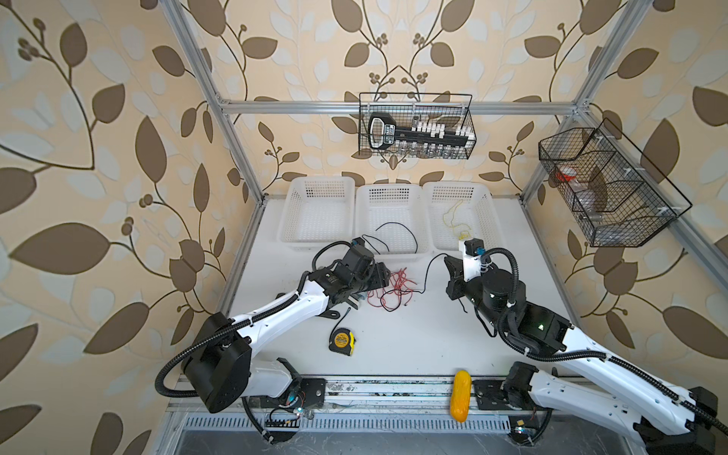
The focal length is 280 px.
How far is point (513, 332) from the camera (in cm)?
50.9
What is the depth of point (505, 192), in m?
1.231
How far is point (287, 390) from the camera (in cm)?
65.1
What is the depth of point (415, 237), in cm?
107.7
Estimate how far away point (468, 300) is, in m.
0.595
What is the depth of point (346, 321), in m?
0.905
